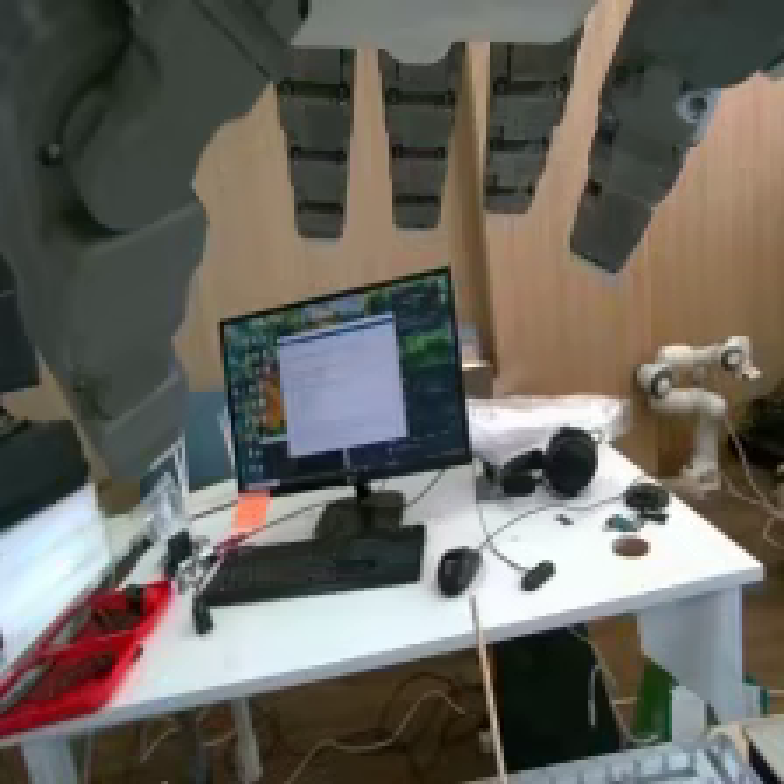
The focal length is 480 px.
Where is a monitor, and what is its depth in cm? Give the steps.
Location: (348, 390)
Edges: (232, 409), (461, 383)
Apparent span = sqrt((461 - 232)^2 + (409 - 383)^2) = 230 px
Physical span ≈ 53.3 cm
Distance from the camera = focal length * physical span / apparent span = 480 * 53.3 / 230 = 111.2 cm
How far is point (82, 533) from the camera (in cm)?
123.2
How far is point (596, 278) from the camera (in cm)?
254.0
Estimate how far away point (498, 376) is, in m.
2.566
